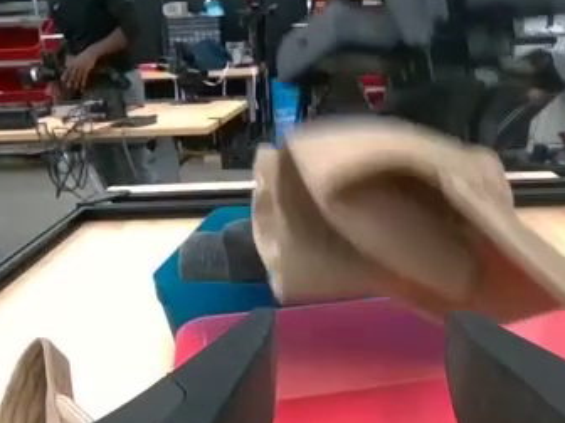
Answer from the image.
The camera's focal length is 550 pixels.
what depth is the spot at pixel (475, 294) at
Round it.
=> 19 cm.
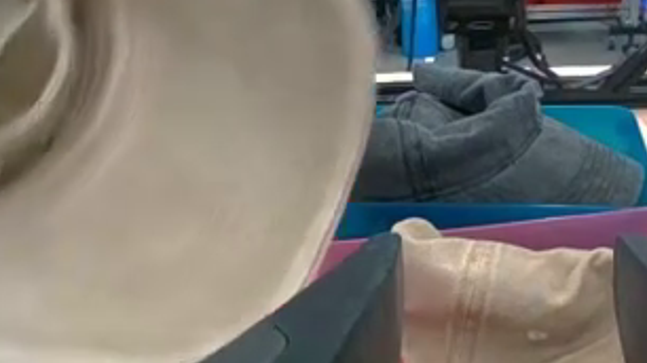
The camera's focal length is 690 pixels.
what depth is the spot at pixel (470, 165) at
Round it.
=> 41 cm.
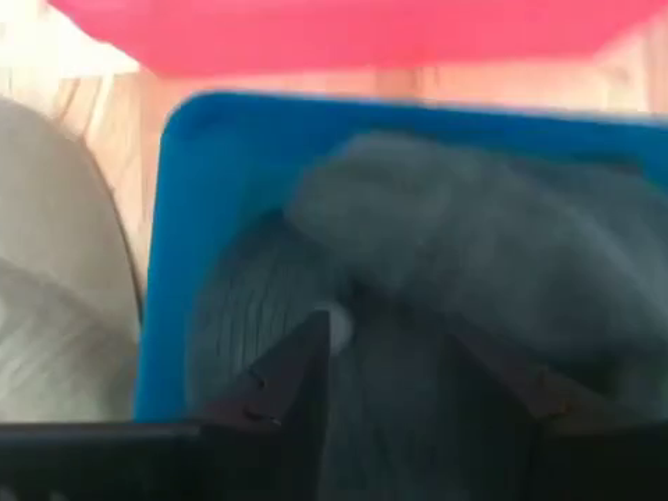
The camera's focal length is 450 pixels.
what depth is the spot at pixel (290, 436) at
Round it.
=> 6 cm.
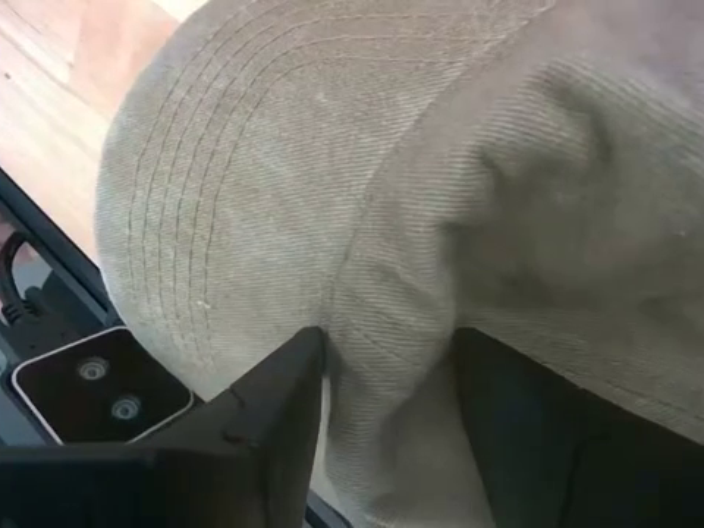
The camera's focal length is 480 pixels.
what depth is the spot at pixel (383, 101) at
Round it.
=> 10 cm.
